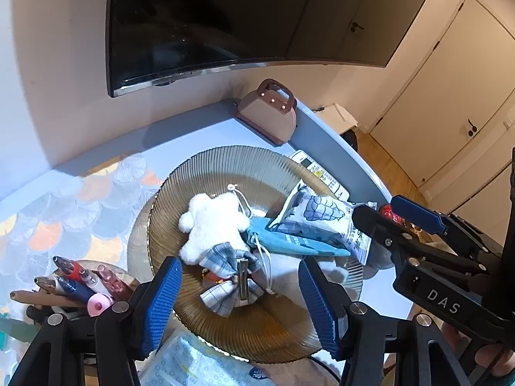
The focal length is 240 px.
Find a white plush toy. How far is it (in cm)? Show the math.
Location: (213, 221)
Endpoints: (180, 229), (248, 226)
Span in the image = √((248 - 180)² + (229 - 226)²) = 68 px
Real span ≈ 8.1 cm
Depth = focal length · real span / span in the image = 240 · 8.1 / 68 = 28.6 cm
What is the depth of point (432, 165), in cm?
174.6
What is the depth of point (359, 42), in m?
0.411
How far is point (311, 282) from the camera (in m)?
0.096
